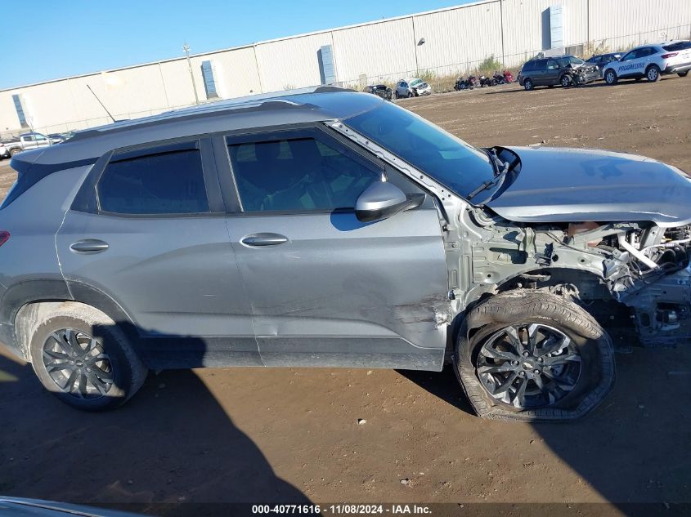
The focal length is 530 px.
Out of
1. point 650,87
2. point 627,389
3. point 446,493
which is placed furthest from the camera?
point 650,87

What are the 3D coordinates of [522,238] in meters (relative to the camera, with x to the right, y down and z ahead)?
(0.99, -0.12, 2.98)

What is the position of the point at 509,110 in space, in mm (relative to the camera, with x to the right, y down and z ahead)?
(6037, -5464, 19547)

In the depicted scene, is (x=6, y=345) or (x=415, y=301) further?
(x=6, y=345)

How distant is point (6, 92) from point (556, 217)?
73.9m

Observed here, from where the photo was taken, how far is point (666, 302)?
2990 millimetres

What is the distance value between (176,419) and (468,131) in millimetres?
13186

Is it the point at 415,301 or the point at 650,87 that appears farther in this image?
the point at 650,87

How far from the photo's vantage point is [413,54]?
2159 inches

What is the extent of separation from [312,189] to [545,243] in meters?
1.39

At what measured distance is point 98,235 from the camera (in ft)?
11.4

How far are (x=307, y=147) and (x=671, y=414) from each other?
8.88 ft

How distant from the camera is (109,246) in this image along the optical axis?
346 centimetres

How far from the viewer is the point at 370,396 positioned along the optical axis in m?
3.74

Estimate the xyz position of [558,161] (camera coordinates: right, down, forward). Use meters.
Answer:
(1.49, -0.68, 3.71)

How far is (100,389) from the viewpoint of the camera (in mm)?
3844

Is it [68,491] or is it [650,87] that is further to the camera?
[650,87]

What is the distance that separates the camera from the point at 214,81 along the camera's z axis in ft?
194

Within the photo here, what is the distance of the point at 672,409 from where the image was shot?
3.18 m

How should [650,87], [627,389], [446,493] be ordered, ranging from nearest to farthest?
[446,493], [627,389], [650,87]

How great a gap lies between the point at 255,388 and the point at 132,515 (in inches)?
80.8

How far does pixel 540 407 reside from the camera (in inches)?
127

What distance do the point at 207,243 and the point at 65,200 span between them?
1.14 meters
